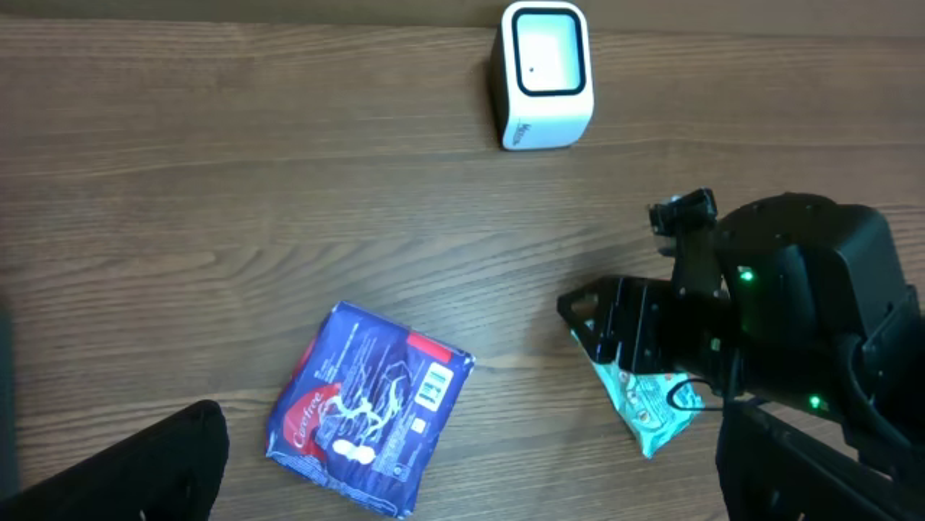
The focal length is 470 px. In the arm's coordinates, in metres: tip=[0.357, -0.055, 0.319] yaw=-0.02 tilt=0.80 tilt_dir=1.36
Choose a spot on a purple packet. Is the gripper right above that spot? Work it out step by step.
Purple packet: pixel (367, 398)
Where the gripper would land: (393, 422)
Offset right in the picture ~ -0.019 m
Offset up in the picture ~ 0.017 m
Picture right, in the arm's axes = (cos(yaw), sin(yaw)) = (cos(-0.02), sin(-0.02)) = (1.000, -0.020)
Picture up, in the arm's axes = (-sin(yaw), cos(yaw)) = (0.020, 1.000)
Move = offset right * picture right + offset up * picture up = -0.019 * (1.000, -0.020) + 0.017 * (0.020, 1.000) = (-0.019, 0.017) m
Target = tip + move = (0.357, -0.055) + (-0.019, 0.017) = (0.338, -0.038) m
Length of the move = sqrt((-0.019)**2 + 0.017**2) = 0.025 m
Lined up (within 0.02 m)? 0.025 >= 0.02, so no
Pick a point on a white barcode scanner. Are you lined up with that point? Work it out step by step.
White barcode scanner: pixel (541, 52)
Where the gripper would land: (393, 422)
Offset right in the picture ~ 0.121 m
Offset up in the picture ~ 0.335 m
Picture right, in the arm's axes = (cos(yaw), sin(yaw)) = (cos(-0.02), sin(-0.02)) = (1.000, -0.020)
Picture up, in the arm's axes = (-sin(yaw), cos(yaw)) = (0.020, 1.000)
Move = offset right * picture right + offset up * picture up = 0.121 * (1.000, -0.020) + 0.335 * (0.020, 1.000) = (0.128, 0.333) m
Target = tip + move = (0.357, -0.055) + (0.128, 0.333) = (0.485, 0.278) m
Length of the move = sqrt(0.128**2 + 0.333**2) = 0.357 m
Lined up (within 0.02 m)? 0.357 >= 0.02, so no
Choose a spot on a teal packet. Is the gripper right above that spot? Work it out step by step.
Teal packet: pixel (638, 391)
Where the gripper would land: (393, 422)
Offset right in the picture ~ 0.217 m
Offset up in the picture ~ 0.026 m
Picture right, in the arm's axes = (cos(yaw), sin(yaw)) = (cos(-0.02), sin(-0.02)) = (1.000, -0.020)
Picture up, in the arm's axes = (-sin(yaw), cos(yaw)) = (0.020, 1.000)
Move = offset right * picture right + offset up * picture up = 0.217 * (1.000, -0.020) + 0.026 * (0.020, 1.000) = (0.218, 0.022) m
Target = tip + move = (0.357, -0.055) + (0.218, 0.022) = (0.575, -0.033) m
Length of the move = sqrt(0.218**2 + 0.022**2) = 0.219 m
Lined up (within 0.02 m)? 0.219 >= 0.02, so no
